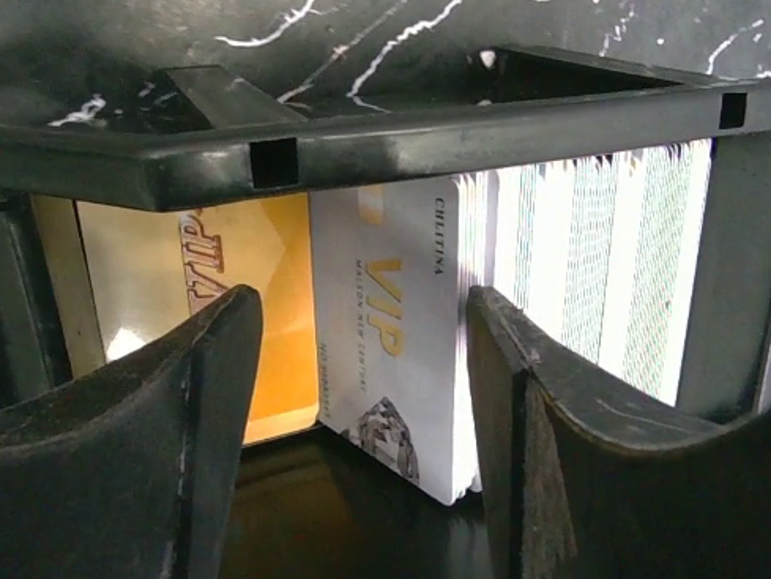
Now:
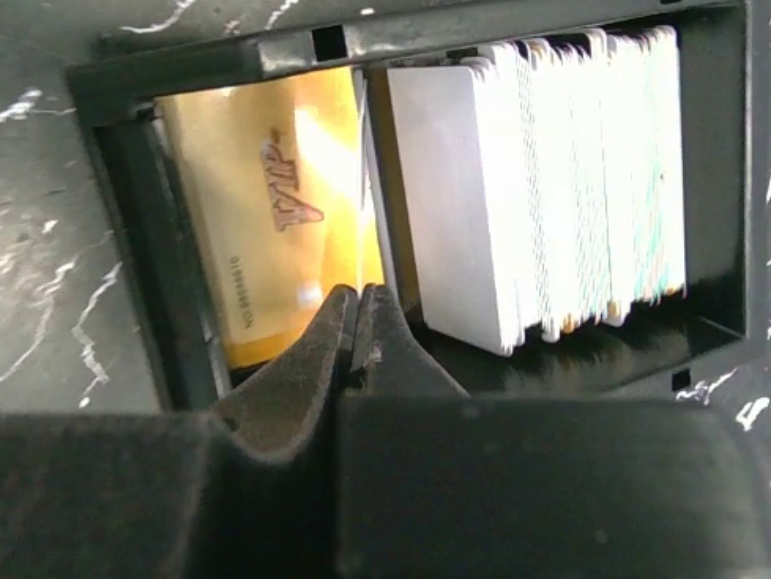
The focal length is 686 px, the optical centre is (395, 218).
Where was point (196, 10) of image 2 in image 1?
[304, 27]
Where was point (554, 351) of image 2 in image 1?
hidden
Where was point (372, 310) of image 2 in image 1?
on the gripper
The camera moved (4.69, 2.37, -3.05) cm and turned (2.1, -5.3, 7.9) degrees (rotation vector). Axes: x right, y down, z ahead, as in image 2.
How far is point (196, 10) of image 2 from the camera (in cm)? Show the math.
Match in image 1: (304, 27)
Lens distortion: small
Corrected for the turn = (304, 27) rotated by (-2.1, 5.3, -7.9) degrees = (345, 65)
Parallax in x = 345 - 196 = 149 px
Pixels from centre = 345 - 395 = -50 px
Depth = (focal length × move right - pixels from centre × move ahead) / parallax = (686 × 4.69 - (-50) × (-3.05)) / 149 = (3217.34 - 152.5) / 149 = 3064.84 / 149 = 20.6 cm
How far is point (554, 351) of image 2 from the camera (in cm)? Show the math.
Match in image 1: hidden, so can't triangulate
Depth by eye ≈ 21.4 cm
